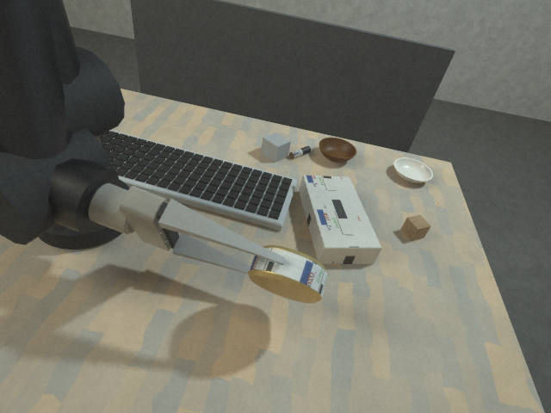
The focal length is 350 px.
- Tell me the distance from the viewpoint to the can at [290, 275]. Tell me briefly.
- Maybe 34.1 centimeters.
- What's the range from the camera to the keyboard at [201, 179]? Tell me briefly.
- Estimated at 59.1 centimeters.
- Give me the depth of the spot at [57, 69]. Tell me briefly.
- About 34.1 centimeters.
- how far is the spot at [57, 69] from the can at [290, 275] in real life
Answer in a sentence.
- It's about 30.7 centimeters.
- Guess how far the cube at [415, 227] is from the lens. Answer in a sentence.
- The depth is 56.4 centimeters.
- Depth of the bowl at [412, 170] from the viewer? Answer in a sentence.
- Its depth is about 73.7 centimeters.
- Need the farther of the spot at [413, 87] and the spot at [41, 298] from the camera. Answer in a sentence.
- The spot at [413, 87] sits farther back.
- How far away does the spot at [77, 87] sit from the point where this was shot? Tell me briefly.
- Maybe 37.0 centimeters.
